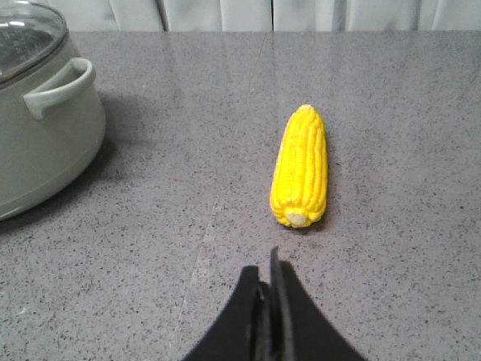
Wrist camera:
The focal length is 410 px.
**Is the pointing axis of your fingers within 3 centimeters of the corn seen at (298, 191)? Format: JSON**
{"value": false}

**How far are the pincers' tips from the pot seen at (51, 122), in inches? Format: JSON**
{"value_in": 13.0}

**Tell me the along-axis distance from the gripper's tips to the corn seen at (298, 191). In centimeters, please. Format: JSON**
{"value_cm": 23.0}

